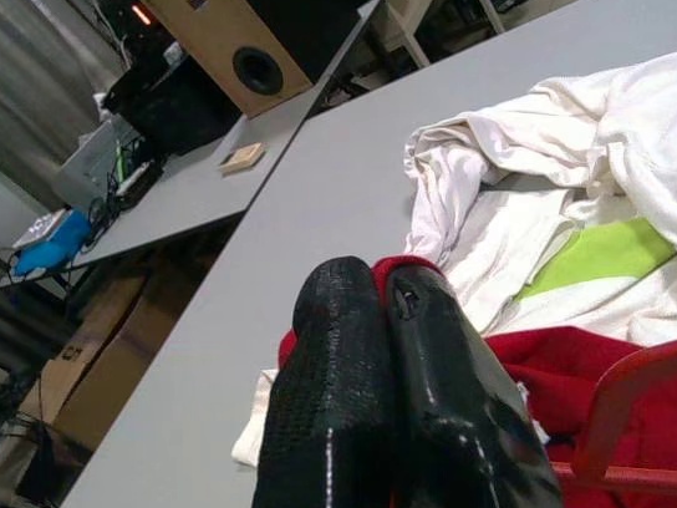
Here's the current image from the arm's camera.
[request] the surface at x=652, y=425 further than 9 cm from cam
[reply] yes
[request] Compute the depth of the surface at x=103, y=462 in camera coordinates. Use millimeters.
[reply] 537 mm
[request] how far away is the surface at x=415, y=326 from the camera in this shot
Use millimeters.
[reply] 69 mm
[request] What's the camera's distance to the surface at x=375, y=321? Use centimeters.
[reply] 7.3 cm
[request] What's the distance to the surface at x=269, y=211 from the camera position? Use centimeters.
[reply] 70.0 cm
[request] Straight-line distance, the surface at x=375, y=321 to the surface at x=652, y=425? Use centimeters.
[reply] 20.1 cm
